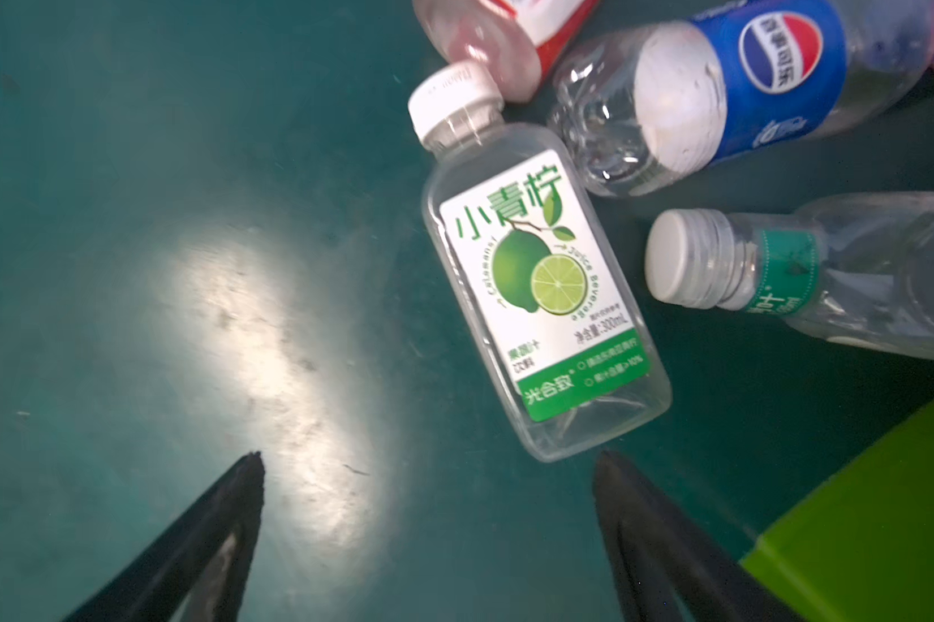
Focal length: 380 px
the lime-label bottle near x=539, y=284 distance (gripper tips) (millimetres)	87
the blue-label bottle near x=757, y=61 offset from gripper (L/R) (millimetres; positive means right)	119
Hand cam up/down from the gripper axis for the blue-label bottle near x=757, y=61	up
